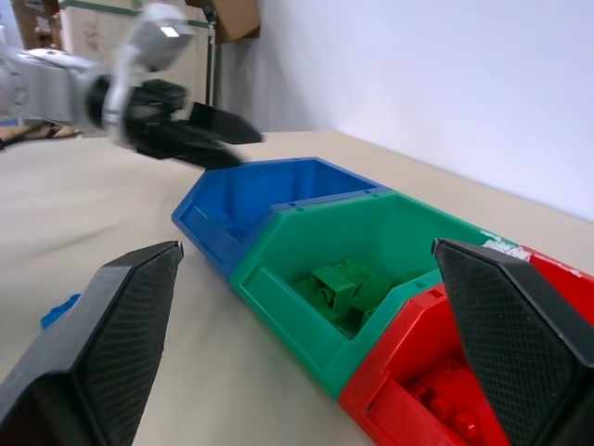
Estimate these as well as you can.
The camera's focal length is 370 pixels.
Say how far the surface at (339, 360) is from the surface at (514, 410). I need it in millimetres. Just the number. 137
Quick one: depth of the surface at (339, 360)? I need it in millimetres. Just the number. 198
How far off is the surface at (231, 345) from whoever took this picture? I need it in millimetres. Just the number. 248
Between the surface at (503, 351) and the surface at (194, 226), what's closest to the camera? surface at (503, 351)
